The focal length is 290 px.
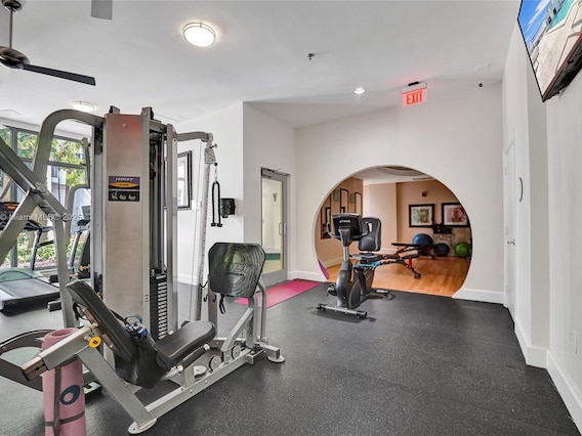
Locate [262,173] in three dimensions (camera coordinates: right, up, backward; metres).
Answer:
(-0.51, 0.79, -5.15)

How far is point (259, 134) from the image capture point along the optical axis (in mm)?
4970

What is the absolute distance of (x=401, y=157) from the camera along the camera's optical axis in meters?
4.82

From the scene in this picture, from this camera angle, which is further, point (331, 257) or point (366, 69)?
point (331, 257)

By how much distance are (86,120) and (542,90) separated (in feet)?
10.3

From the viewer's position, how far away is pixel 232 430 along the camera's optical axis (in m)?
1.67

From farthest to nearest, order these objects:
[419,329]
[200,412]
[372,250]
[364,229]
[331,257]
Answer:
[331,257] > [372,250] > [364,229] > [419,329] > [200,412]

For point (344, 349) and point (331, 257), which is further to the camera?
point (331, 257)

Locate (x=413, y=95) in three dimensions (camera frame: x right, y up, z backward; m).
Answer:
(1.71, 1.71, -4.17)

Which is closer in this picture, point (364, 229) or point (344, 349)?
point (344, 349)

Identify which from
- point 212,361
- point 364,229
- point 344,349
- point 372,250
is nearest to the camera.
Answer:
point 212,361

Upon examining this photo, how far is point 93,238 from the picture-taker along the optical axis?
6.94 feet

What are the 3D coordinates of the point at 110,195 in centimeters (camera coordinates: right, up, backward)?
(-129, 16, -203)

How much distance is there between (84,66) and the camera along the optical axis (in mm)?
3362

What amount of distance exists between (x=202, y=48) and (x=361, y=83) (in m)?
2.10

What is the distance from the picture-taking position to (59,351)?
128cm

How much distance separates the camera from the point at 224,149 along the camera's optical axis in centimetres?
484

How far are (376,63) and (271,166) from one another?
93.9 inches

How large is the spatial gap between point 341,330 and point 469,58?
11.2 ft

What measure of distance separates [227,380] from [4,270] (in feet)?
16.8

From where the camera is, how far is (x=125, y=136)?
2.08m

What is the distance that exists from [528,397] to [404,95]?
369cm

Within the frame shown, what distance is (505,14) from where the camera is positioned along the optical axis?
2711 millimetres
